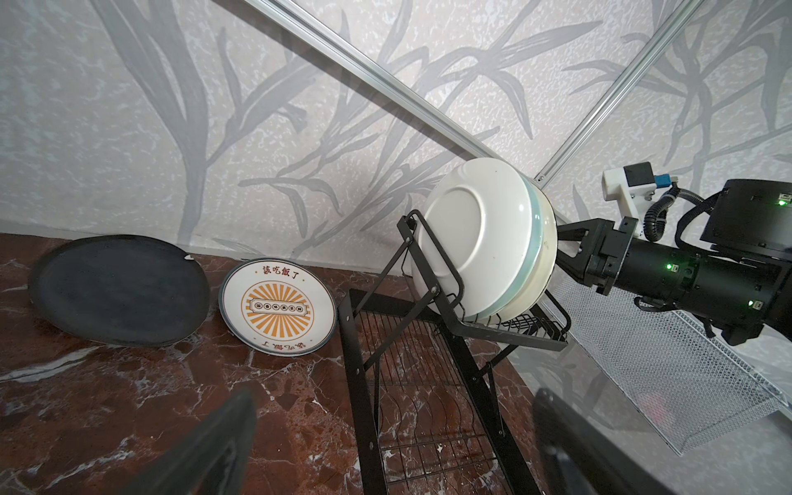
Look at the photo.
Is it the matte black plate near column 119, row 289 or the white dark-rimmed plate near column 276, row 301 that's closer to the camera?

the matte black plate

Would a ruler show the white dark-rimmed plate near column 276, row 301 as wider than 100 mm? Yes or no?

yes

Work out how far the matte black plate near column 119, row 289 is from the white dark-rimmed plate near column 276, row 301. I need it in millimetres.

206 mm

